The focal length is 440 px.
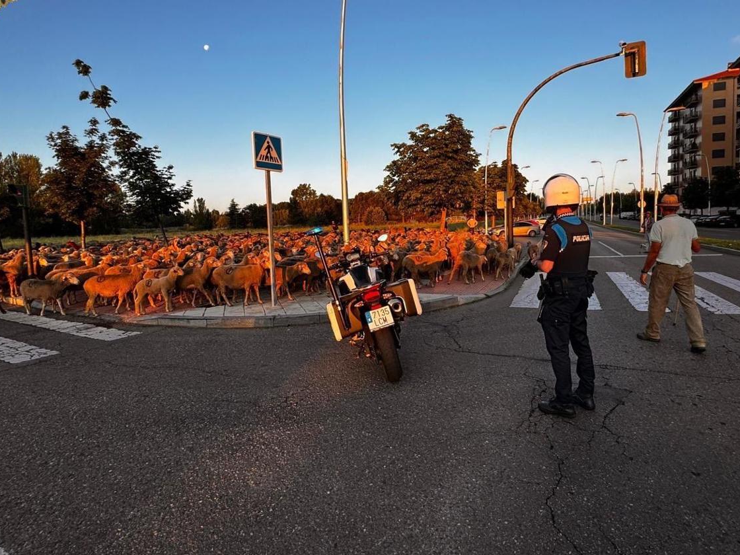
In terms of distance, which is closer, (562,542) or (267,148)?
(562,542)

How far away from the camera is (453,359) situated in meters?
5.21

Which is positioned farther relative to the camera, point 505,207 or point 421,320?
point 505,207

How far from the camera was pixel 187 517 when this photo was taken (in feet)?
8.16

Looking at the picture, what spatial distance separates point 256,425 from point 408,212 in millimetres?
36389

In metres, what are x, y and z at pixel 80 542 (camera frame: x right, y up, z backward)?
(-1.52, -1.40, -2.30)

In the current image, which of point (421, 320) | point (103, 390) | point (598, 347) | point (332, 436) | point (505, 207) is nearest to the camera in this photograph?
point (332, 436)

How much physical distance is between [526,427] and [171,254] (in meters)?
13.1

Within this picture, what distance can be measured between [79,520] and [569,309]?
3603 millimetres

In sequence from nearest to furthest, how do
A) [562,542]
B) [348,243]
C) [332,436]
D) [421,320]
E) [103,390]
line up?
[562,542] → [332,436] → [103,390] → [421,320] → [348,243]

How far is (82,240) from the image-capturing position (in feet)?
68.0

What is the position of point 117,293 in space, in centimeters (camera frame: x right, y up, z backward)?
(-498, -30, -864)

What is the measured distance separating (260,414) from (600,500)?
103 inches

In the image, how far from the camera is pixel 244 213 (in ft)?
251

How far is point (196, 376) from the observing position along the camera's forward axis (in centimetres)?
488

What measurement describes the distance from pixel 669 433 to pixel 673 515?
1.05 m

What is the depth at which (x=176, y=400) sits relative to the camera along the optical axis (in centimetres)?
418

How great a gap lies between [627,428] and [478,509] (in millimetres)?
1621

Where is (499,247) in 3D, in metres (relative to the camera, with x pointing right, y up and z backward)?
(4.01, 0.93, -13.60)

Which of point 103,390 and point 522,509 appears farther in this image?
point 103,390

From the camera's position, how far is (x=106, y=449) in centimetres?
327

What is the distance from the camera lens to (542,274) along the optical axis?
414 cm

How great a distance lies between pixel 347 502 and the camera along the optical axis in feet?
8.41
